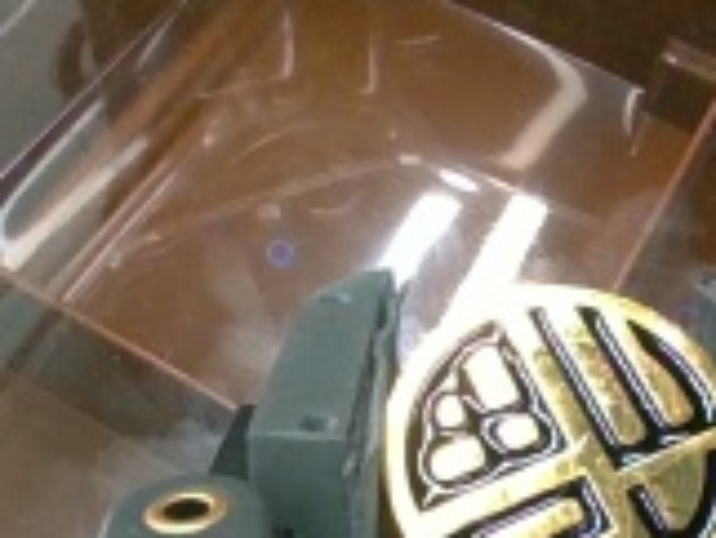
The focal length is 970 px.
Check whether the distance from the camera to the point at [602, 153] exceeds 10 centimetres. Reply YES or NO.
YES.

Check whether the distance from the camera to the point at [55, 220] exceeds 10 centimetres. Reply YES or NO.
YES.

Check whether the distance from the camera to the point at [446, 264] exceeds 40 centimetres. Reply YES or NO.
NO.

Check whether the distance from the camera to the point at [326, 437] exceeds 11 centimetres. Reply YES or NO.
NO.

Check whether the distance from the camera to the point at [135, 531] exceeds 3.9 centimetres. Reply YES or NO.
YES.

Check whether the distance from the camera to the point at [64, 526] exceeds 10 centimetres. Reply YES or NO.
YES.

